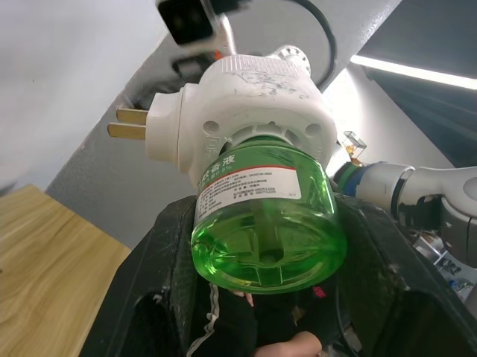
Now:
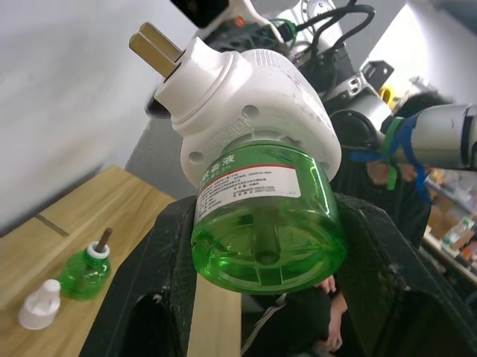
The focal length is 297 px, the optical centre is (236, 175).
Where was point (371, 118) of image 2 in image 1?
hidden
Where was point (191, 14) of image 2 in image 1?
moved
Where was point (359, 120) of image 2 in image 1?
hidden
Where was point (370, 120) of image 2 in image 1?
hidden
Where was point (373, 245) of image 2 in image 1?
on the gripper
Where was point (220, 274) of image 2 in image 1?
on the gripper
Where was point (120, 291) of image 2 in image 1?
on the gripper
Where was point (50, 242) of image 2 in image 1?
out of view
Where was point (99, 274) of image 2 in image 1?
out of view
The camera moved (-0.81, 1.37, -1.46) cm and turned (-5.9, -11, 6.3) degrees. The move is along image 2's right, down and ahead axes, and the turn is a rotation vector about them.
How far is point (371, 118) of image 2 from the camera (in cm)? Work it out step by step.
Same point in image 1: hidden, so can't triangulate
Depth ≈ 31.3 cm
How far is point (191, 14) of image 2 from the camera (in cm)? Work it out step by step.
Same point in image 1: it moved, so can't triangulate
Depth ≈ 23.1 cm
